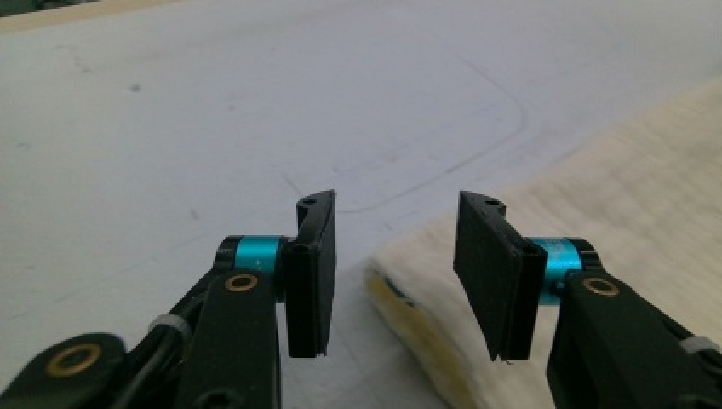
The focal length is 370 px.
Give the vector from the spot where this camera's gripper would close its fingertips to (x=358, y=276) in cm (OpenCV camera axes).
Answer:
(-1.1, 2.1, 3.1)

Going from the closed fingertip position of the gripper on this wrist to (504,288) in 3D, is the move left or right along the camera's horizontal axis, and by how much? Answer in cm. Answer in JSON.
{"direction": "right", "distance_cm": 2.0}

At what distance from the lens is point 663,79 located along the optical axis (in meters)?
0.25

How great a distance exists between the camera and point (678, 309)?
0.14 meters

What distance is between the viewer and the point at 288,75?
0.22m

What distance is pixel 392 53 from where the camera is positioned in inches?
9.62

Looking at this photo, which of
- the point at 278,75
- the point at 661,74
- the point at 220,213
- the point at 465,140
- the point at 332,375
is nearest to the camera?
the point at 332,375

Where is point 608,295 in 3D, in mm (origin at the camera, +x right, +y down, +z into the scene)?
(45, 16, 66)

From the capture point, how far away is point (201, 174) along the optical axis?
17.1 cm

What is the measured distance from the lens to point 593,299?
6.5 centimetres

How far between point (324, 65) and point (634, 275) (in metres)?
0.20

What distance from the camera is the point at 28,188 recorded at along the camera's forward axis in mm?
161

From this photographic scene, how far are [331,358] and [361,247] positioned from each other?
1.78 inches

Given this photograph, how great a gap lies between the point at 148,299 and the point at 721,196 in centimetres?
25.9

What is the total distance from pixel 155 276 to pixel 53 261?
0.133ft

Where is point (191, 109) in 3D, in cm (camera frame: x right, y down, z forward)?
(-9.2, -5.1, 19.9)

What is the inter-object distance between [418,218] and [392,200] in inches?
0.58

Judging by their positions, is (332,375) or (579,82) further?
(579,82)

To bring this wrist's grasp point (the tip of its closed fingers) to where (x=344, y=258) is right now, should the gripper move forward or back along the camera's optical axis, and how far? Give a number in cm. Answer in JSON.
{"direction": "forward", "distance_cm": 3.5}

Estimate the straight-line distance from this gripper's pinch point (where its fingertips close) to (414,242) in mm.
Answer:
31

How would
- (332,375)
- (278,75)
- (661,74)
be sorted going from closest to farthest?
(332,375) < (278,75) < (661,74)

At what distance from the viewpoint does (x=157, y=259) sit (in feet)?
0.47

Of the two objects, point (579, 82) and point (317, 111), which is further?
point (579, 82)

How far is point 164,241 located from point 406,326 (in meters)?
0.10

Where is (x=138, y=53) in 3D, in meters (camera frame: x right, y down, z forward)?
(-0.138, -0.094, 0.228)

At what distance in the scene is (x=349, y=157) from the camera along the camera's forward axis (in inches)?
7.23

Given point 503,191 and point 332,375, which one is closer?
point 332,375
